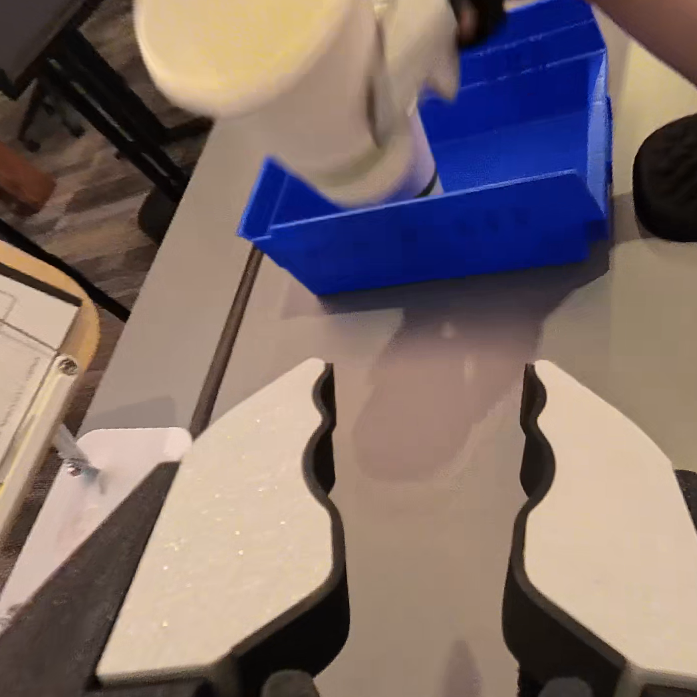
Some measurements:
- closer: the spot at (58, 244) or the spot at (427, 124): The spot at (427, 124).
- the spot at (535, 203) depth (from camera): 14.6 inches.
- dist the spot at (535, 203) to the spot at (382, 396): 7.5 inches.
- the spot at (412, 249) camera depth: 17.7 inches.
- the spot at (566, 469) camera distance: 3.4 inches.
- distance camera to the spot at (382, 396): 17.6 inches.
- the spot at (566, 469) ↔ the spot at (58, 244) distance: 117.6 inches.
